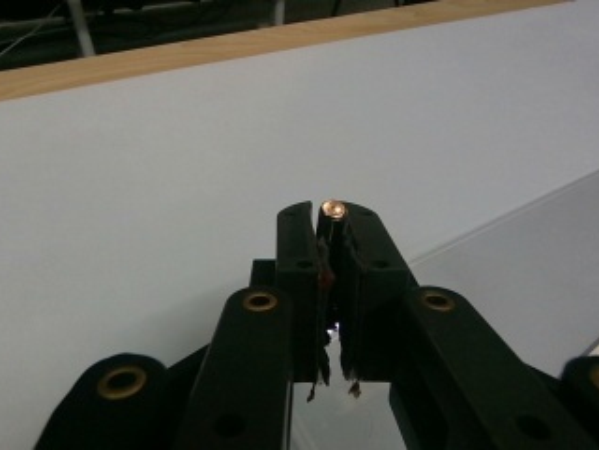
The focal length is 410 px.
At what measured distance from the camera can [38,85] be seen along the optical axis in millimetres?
267

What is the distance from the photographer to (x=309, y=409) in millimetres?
127

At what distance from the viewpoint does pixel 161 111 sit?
0.233 metres

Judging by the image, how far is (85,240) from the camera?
6.46 inches

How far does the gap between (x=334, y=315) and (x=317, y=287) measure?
0.047ft

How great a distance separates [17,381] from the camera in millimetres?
123

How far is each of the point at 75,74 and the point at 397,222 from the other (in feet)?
0.813

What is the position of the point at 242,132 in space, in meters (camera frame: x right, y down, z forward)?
(-0.032, -0.052, 0.225)

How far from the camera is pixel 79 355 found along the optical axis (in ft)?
0.431

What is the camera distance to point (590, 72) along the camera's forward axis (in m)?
0.322

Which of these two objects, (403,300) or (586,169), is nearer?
(403,300)

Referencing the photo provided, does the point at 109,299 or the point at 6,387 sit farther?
the point at 109,299

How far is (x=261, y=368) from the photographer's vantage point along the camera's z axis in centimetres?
5.8

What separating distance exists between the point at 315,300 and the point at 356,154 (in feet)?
0.500

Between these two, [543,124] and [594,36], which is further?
[594,36]

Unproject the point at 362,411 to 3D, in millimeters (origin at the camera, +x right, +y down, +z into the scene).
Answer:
(20, 59, 128)

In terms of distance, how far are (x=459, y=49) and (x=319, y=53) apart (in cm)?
11.9

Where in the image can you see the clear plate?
(545, 244)
